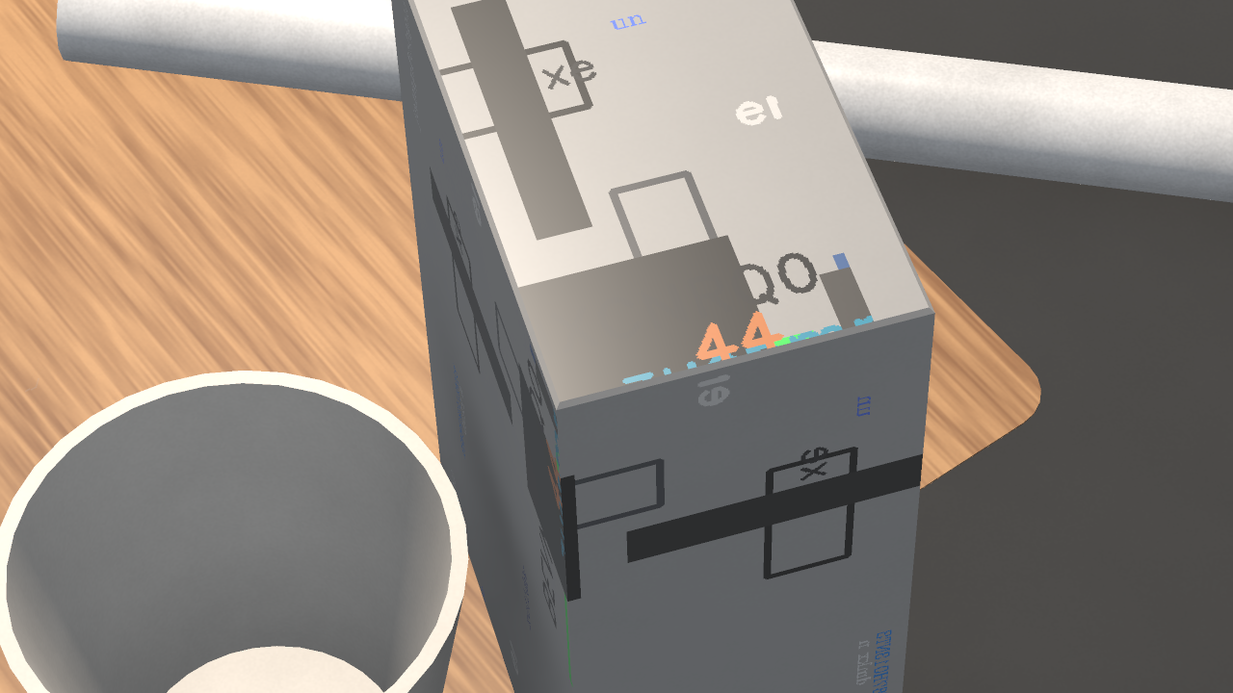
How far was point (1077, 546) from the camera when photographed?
0.721 meters

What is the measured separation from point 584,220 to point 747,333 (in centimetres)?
3.5

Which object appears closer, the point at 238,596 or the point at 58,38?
the point at 238,596

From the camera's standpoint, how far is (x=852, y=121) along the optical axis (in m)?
0.765

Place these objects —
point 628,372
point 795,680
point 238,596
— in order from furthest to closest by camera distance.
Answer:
point 238,596, point 795,680, point 628,372

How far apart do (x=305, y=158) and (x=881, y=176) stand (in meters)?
0.130

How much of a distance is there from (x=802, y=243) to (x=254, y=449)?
0.151 meters

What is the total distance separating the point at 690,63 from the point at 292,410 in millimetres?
121

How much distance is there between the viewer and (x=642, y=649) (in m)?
0.604

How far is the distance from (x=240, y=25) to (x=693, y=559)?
0.795 feet

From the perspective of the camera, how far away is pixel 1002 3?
81.1 centimetres

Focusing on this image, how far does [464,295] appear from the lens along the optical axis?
61.8 cm

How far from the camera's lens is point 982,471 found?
0.732 meters

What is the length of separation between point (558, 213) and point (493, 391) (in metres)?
0.058

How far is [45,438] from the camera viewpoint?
74.2 cm

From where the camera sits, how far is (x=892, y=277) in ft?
1.818

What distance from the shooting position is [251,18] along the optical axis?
0.781m

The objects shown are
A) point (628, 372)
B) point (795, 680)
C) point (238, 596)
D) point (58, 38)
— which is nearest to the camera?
point (628, 372)

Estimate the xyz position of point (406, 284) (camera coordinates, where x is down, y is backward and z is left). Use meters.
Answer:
(-0.014, -0.765, 0.046)

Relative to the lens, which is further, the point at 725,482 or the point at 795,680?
the point at 795,680

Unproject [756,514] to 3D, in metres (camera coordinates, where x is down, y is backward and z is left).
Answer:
(0.028, -0.581, -0.023)

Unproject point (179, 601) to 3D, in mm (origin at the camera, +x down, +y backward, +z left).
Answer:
(50, -688, 86)
